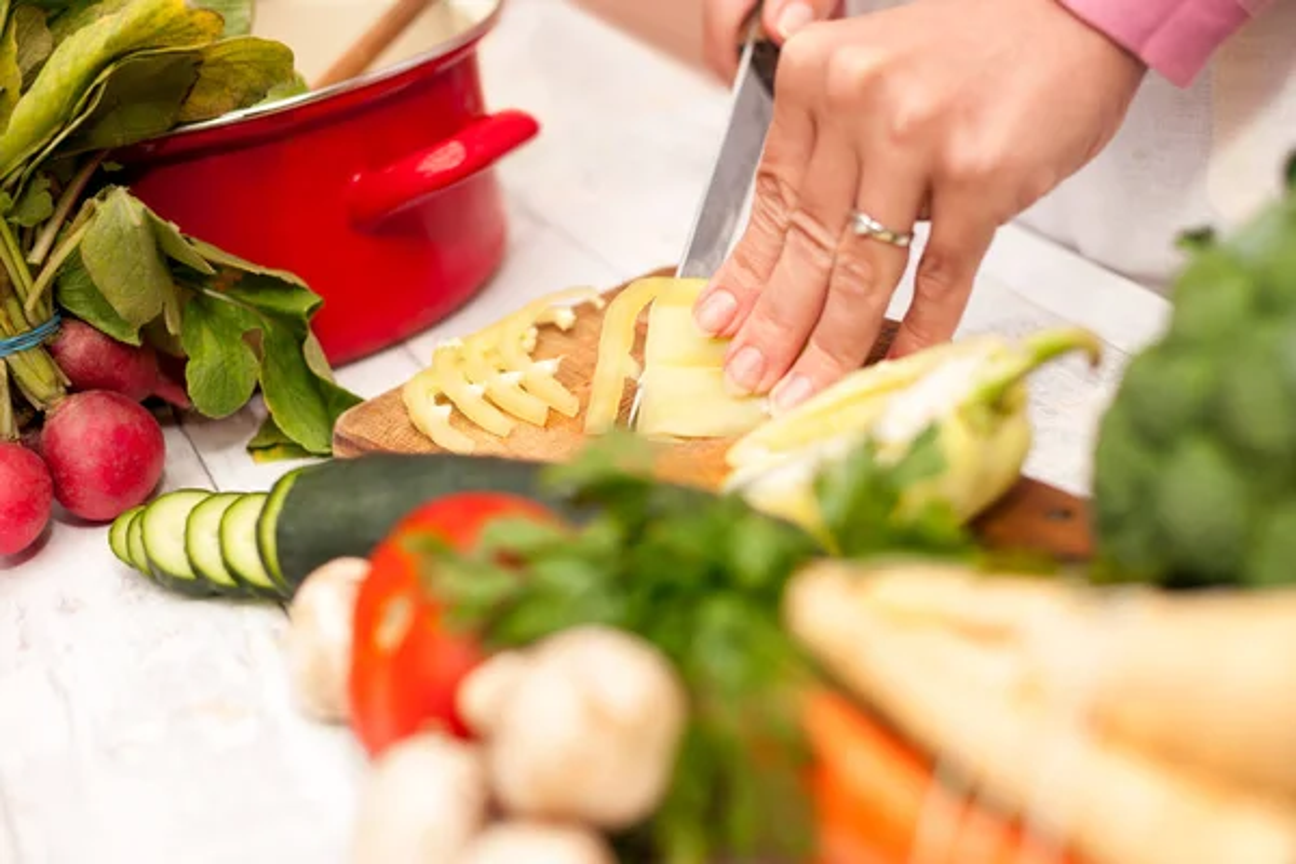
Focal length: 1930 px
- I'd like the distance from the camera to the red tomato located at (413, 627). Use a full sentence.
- The z-distance from the camera to the red tomato located at (413, 627) is 0.501 meters.
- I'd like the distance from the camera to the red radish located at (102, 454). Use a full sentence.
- The z-distance from the camera to the red radish located at (102, 454) is 0.679 meters.
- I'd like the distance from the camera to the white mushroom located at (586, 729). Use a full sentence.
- The z-distance from the camera to the white mushroom located at (586, 729) is 0.446 meters.
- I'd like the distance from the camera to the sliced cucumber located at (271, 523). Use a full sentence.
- The z-distance from the camera to the sliced cucumber located at (271, 523) is 0.596 meters.
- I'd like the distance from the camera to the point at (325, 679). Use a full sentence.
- The z-distance from the camera to the point at (325, 679) is 0.554 meters.
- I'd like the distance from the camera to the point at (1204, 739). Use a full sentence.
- The z-distance from the camera to the point at (1204, 739) is 0.442 meters.
